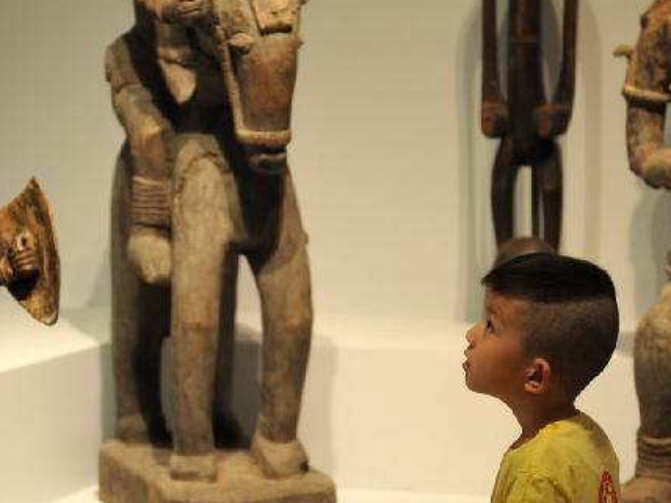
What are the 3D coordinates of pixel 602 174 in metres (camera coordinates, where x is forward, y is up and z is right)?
(5.16, 0.21, 0.71)

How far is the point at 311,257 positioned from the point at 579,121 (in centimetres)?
85

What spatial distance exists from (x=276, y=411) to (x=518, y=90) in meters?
1.00

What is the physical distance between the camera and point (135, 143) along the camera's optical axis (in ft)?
14.0

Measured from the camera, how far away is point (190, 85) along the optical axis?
4110 millimetres

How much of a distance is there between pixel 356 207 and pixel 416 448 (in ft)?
3.29

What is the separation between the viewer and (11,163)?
5.72m

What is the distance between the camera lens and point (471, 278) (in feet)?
17.4

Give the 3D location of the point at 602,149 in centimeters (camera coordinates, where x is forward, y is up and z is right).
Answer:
(516, 27, 71)

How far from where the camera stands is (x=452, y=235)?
532cm

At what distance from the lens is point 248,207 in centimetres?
412

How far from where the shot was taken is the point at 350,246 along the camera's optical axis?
5.41 metres

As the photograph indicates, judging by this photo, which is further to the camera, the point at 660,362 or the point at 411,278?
the point at 411,278

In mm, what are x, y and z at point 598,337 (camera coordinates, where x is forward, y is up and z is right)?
(2556, -114, 346)

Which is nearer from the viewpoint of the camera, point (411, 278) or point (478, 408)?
point (478, 408)

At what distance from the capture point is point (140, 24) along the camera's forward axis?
4277 mm

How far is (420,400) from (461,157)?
94cm

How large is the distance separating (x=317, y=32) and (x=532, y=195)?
994mm

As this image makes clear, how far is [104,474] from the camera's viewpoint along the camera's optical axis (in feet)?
14.6

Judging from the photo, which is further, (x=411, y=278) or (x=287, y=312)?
(x=411, y=278)

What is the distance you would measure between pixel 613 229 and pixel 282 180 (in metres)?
1.34
